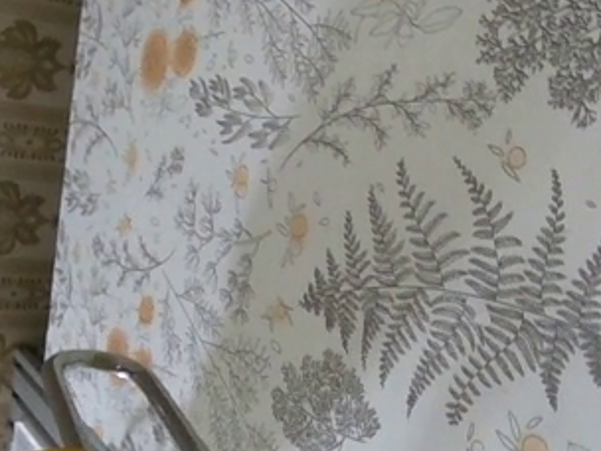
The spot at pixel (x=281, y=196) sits 15 in from the camera.
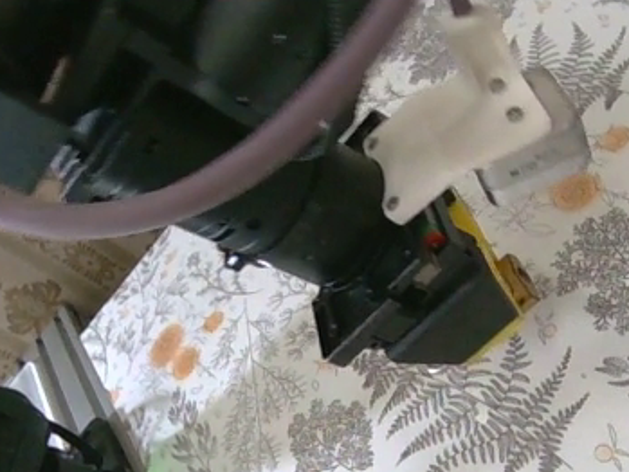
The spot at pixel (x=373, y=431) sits 16 in from the camera.
